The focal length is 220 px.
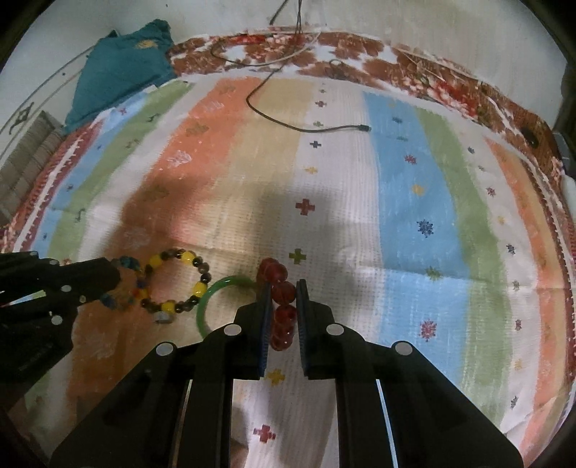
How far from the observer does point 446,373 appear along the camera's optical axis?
0.15 m

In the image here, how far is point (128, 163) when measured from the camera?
0.909 ft

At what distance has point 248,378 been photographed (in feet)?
0.21

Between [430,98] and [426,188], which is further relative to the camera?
[430,98]

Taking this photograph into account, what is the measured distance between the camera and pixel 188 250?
0.692ft

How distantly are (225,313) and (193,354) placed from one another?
0.12 meters

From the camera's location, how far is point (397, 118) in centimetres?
33.0

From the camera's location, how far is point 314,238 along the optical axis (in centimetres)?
21.6

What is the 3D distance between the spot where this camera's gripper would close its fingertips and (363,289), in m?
0.09

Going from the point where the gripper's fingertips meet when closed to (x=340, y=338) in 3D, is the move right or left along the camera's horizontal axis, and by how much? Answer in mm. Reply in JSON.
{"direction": "right", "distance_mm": 18}

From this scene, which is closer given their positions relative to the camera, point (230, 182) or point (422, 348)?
point (422, 348)

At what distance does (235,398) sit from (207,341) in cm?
12.9

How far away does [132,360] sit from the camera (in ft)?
0.50

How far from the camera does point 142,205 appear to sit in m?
0.24

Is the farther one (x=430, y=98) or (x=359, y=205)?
(x=430, y=98)

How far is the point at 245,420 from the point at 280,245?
0.17 m

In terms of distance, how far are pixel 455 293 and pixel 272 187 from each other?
0.787ft

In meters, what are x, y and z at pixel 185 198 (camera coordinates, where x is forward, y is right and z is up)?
(0.243, -0.122, 0.044)

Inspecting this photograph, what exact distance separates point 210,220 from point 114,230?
139mm

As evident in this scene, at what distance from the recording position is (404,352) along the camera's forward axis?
6.1 cm

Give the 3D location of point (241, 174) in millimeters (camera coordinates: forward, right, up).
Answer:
(260, -56, 74)

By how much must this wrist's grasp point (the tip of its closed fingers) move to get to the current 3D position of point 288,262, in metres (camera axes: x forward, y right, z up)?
(0.076, 0.000, 0.011)

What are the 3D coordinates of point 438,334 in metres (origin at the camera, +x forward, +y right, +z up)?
(0.165, 0.149, -0.098)

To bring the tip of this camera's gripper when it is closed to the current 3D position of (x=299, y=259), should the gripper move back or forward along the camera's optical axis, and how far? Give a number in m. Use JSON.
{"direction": "forward", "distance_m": 0.077}

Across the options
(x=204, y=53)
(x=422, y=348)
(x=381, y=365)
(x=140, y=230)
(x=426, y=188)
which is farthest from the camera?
(x=204, y=53)

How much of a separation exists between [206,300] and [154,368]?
0.467ft

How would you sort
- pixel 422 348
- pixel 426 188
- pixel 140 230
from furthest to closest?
pixel 426 188, pixel 140 230, pixel 422 348
